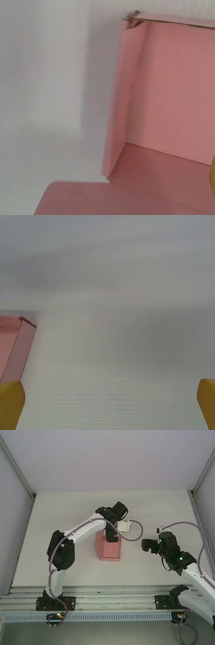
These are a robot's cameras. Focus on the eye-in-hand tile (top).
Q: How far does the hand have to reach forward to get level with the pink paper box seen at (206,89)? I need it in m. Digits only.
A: 0.075
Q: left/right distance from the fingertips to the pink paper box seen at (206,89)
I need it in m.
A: 0.082 to the right
